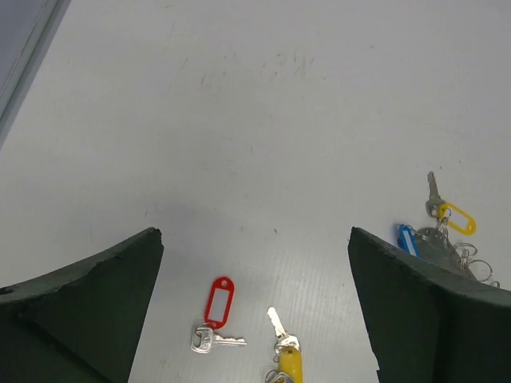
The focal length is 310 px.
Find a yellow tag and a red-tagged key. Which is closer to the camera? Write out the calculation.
Yellow tag: pixel (460, 221), depth: about 35.2 cm
Red-tagged key: pixel (222, 289), depth: about 30.9 cm
Comparison: 30.9 < 35.2
Answer: red-tagged key
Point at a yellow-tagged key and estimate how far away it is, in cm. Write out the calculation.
Pixel: (290, 359)
Edge pixels: (279, 365), (301, 365)
Size in pixels = 301 - 279 = 22 px
Physical size: about 2.2 cm
Distance = focal length * physical size / size in pixels = 310 * 2.2 / 22 = 31.0 cm
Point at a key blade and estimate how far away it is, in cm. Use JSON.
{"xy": [281, 333], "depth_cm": 30.7}
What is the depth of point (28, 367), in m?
0.066
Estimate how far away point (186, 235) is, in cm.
31.5
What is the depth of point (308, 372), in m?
0.304
